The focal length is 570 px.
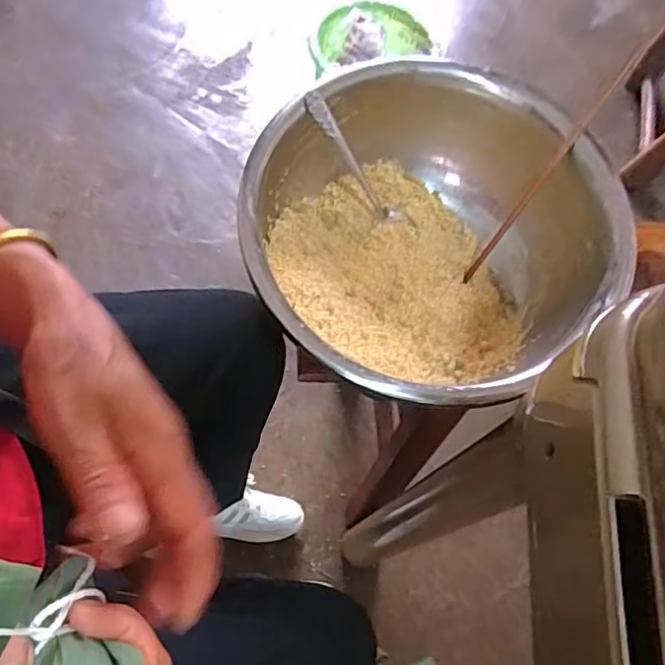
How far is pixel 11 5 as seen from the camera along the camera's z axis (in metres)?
1.527

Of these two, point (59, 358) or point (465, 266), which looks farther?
point (465, 266)

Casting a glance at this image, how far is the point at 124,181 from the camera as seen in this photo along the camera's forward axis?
4.226ft

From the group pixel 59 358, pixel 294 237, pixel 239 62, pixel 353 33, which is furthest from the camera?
pixel 239 62

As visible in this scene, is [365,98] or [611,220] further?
[365,98]

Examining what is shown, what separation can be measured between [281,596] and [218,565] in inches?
11.79

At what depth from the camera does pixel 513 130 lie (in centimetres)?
62.6

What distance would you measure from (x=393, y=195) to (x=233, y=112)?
0.909 m

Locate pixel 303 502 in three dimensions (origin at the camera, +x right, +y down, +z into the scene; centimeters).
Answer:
(-5.2, 30.1, 97.6)

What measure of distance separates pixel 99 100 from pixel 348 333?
1.189 m

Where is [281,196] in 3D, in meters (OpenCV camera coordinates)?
(-0.055, -0.126, 0.588)

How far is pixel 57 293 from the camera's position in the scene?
23.9cm

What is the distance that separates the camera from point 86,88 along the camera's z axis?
4.717ft

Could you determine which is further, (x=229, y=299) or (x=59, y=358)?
(x=229, y=299)

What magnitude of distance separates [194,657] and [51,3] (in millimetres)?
1666

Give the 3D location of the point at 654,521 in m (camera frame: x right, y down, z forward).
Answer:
(0.151, 0.093, 0.288)

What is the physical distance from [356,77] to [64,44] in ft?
4.211

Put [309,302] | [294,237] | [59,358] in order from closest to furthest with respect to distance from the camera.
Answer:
[59,358] < [309,302] < [294,237]

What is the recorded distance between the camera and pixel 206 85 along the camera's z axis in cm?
148.4

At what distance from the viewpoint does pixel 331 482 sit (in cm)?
99.6

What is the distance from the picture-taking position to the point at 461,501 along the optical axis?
2.020ft

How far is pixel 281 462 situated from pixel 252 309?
0.502 metres

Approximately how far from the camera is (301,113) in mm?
564
